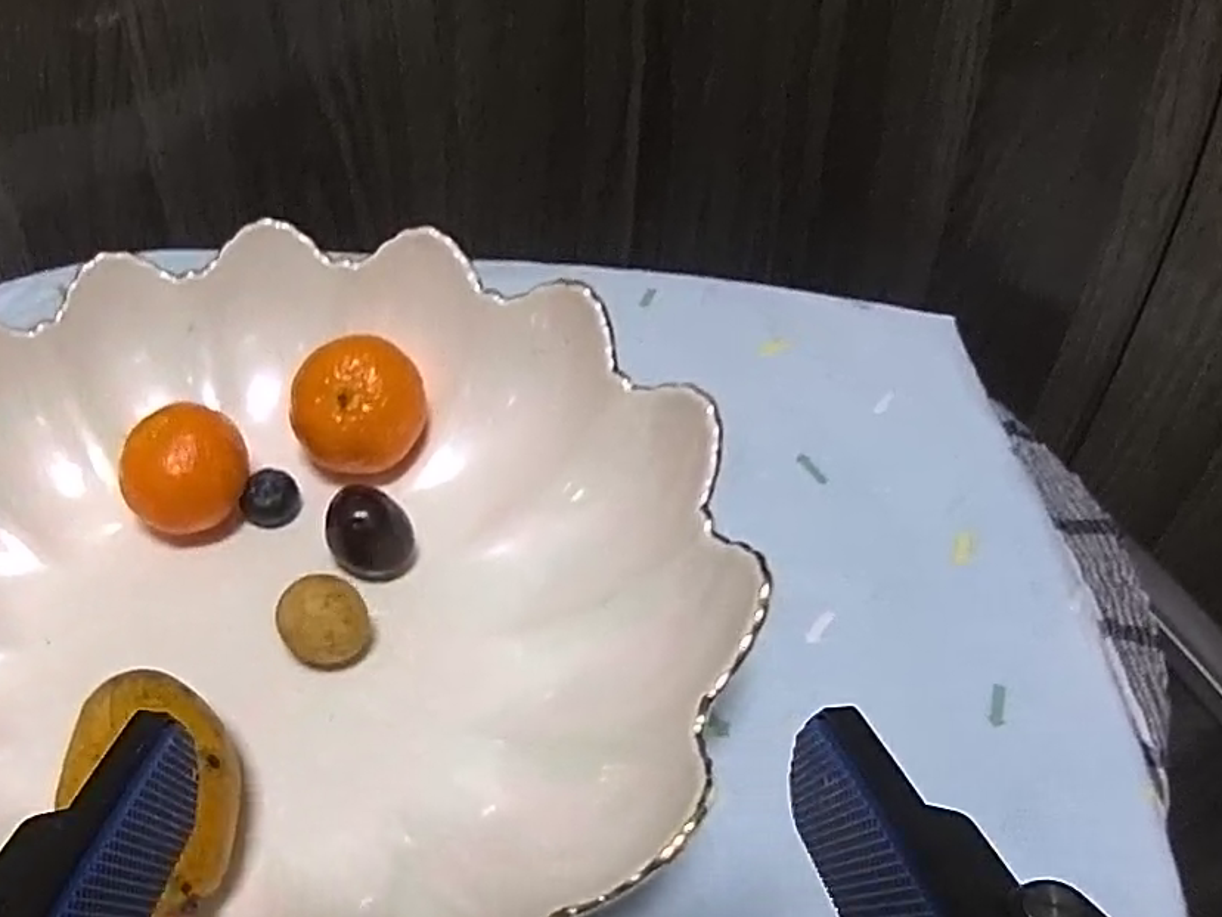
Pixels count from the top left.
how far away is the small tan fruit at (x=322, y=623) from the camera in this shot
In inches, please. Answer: 10.0 in
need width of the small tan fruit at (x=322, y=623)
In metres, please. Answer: 0.027 m
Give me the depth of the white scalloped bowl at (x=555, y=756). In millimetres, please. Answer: 233 mm
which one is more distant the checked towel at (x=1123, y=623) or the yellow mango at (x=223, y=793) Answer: the checked towel
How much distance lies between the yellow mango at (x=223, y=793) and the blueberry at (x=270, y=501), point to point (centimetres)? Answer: 11.3 cm
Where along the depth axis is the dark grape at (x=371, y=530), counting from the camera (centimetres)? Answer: 27.5 cm
